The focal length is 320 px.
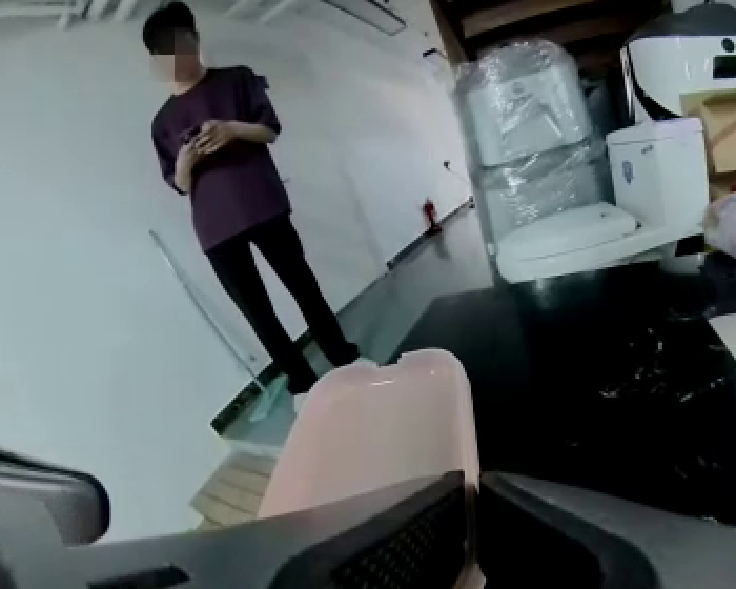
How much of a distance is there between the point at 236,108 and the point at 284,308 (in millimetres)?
1254

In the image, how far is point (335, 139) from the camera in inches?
108.25

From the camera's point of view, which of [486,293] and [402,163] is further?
[402,163]

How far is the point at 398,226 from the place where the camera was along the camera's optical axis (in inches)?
134.72

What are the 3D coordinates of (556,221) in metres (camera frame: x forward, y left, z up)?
(0.923, -0.611, 0.257)

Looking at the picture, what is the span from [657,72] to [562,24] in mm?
1199

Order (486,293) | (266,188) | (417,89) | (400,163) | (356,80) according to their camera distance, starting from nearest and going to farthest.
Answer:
(486,293) < (266,188) < (356,80) < (400,163) < (417,89)

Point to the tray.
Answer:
(381, 425)

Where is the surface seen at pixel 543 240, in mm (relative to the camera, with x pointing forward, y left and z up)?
(820, -497, 165)

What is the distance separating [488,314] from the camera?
1.008ft

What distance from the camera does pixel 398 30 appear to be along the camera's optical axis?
106.53 inches

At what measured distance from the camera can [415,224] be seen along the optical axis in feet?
12.150

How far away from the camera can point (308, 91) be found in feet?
8.284

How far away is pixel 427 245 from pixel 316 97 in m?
1.863

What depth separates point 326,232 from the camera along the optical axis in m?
2.596

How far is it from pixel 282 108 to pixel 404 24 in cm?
153.5

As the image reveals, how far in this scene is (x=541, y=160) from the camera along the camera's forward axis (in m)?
1.047

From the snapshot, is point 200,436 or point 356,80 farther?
point 356,80
